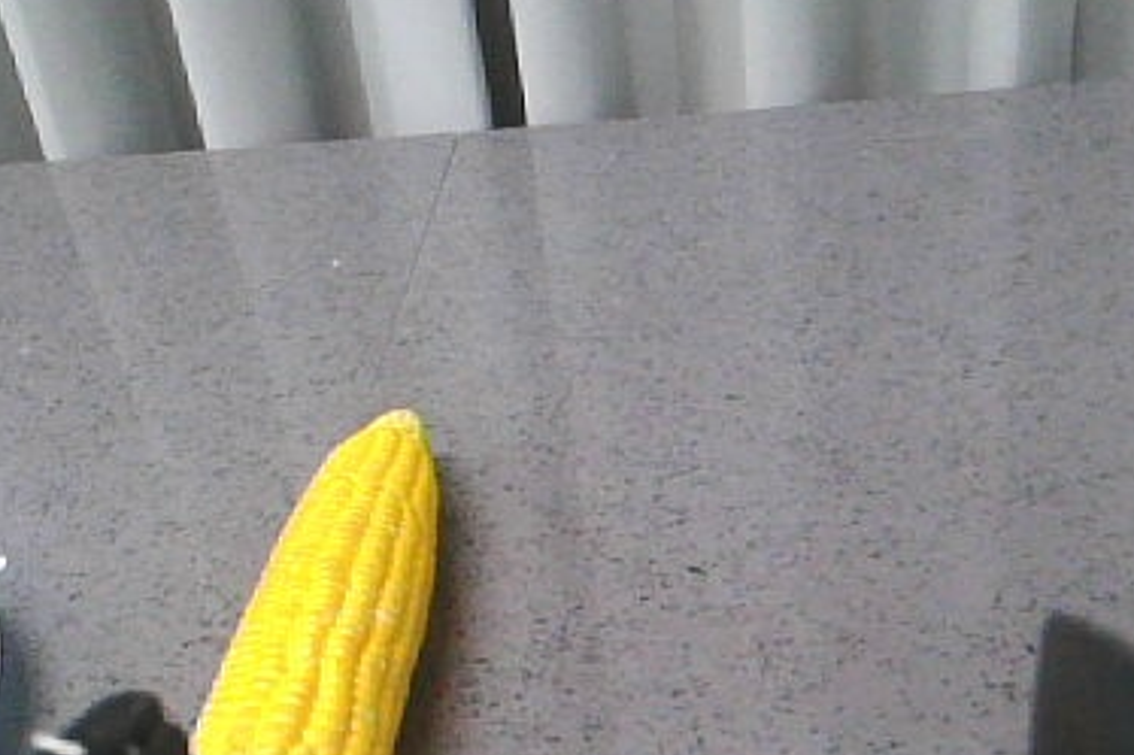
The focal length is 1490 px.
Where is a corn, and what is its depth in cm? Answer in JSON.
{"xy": [292, 741], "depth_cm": 35.0}
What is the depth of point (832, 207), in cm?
65.4
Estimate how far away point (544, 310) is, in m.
0.605
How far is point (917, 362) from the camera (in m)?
0.543
